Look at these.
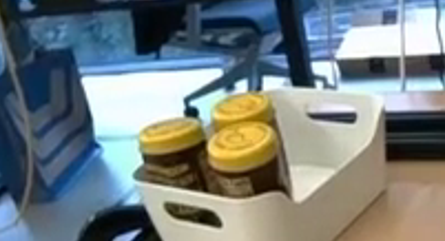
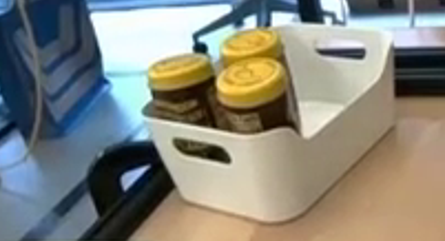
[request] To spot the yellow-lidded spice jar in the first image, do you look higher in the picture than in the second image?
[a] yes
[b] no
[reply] [b]
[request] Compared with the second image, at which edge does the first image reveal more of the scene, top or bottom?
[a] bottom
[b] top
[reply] [b]
